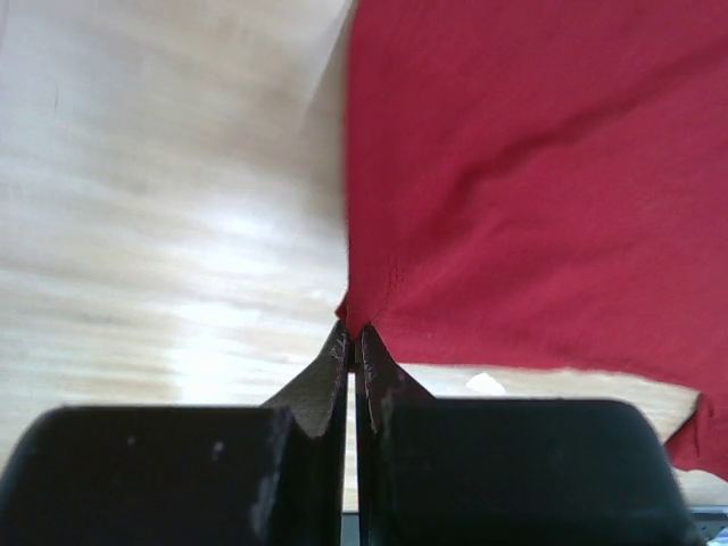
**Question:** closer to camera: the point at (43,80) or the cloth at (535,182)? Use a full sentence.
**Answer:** Checking the point at (43,80) against the cloth at (535,182), the one with less depth is the point at (43,80).

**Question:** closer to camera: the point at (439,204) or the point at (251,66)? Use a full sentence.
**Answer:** Checking the point at (439,204) against the point at (251,66), the one with less depth is the point at (251,66).

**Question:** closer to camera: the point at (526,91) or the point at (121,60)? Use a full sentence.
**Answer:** Checking the point at (526,91) against the point at (121,60), the one with less depth is the point at (121,60).

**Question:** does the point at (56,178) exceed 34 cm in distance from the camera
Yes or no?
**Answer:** no

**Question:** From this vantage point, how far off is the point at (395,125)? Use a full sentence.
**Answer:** From the viewpoint of this photo, the point at (395,125) is 17.9 cm away.

